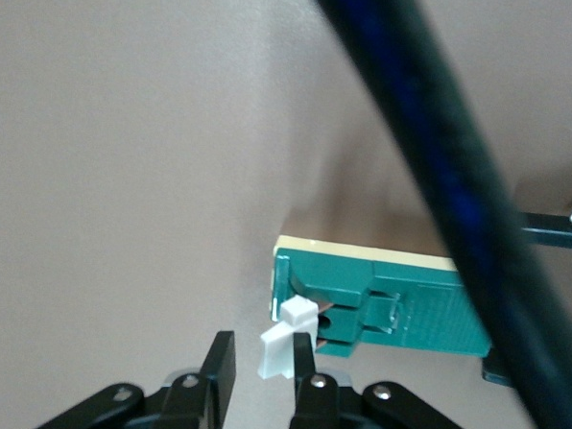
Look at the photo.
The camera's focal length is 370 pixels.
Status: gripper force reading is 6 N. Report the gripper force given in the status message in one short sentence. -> The gripper force is 6 N.
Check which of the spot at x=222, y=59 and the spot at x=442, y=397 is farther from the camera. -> For the spot at x=222, y=59 versus the spot at x=442, y=397, the deeper object is the spot at x=442, y=397.
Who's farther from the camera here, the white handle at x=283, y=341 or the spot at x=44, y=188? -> Seen from the camera, of the white handle at x=283, y=341 and the spot at x=44, y=188 the further one is the spot at x=44, y=188.
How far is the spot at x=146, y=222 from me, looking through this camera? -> The estimated depth of the spot at x=146, y=222 from the camera is 22.8 cm.
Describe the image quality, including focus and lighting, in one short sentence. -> The image is somewhat soft and grainy, with dim, uneven lighting and soft shadows.
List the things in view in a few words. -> Black gripper fingers, teal device, white part, dark cable or tube, plain grey-beige surface
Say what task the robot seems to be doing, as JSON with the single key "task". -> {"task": "reaching toward a small white part on a teal device"}
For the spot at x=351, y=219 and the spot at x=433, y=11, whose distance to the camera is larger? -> Of the pair the spot at x=351, y=219 and the spot at x=433, y=11, the one farther out is the spot at x=351, y=219.
